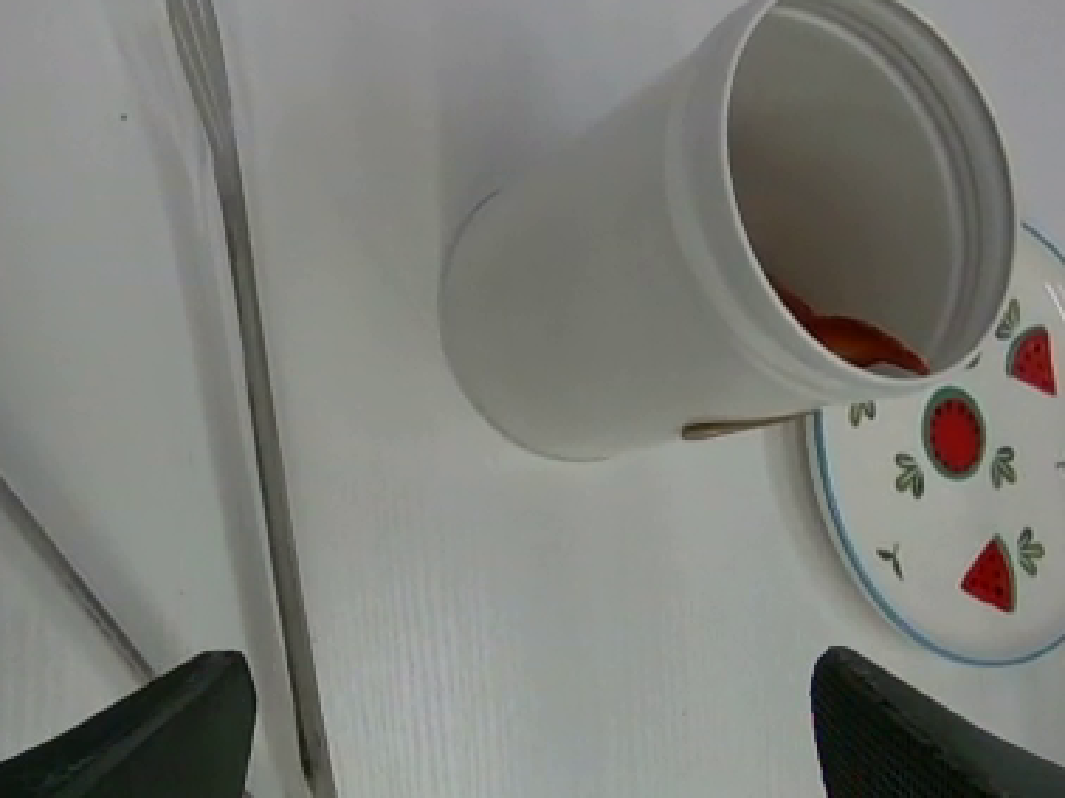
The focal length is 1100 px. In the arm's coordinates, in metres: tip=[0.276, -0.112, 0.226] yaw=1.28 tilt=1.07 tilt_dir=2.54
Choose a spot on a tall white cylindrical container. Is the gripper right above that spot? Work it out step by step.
Tall white cylindrical container: pixel (629, 308)
Spot straight below the gripper: (193, 670)
Error right in the picture: about 0.088 m
Error up in the picture: about 0.095 m
Picture right, in the arm's axes = (cos(yaw), sin(yaw)) = (cos(1.28), sin(1.28)) = (0.287, 0.958)
Picture up, in the arm's axes = (-sin(yaw), cos(yaw)) = (-0.958, 0.287)
Move = error right * picture right + error up * picture up = 0.088 * (0.287, 0.958) + 0.095 * (-0.958, 0.287) = (-0.066, 0.112) m
Target = tip + move = (0.276, -0.112) + (-0.066, 0.112) = (0.210, 0.000) m
Length of the move = sqrt((-0.066)^2 + 0.112^2) = 0.130 m
Lined up (within 0.02 m)? 0.130 >= 0.02, so no
